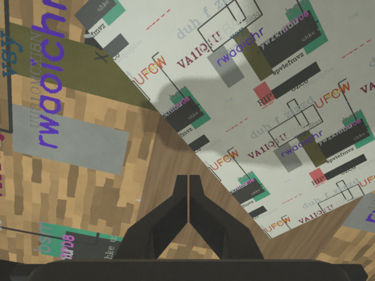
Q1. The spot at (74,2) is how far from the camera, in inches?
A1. 7.7

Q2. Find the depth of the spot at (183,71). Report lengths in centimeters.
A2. 21.7

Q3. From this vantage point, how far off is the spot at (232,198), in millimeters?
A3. 283

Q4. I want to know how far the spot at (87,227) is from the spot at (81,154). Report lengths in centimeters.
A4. 10.0

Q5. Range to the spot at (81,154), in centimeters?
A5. 25.9

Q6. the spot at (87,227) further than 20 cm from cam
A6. yep

